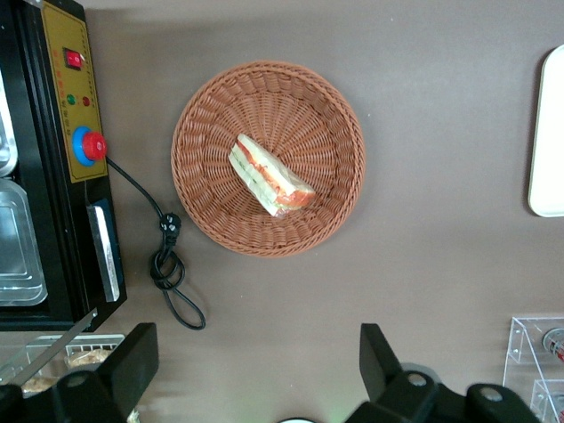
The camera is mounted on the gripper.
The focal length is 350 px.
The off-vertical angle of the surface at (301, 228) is 37°.
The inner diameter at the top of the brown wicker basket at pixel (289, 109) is 27.2 cm.
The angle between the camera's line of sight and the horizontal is 77°.
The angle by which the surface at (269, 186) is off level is 46°.
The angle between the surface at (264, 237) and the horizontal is 50°.
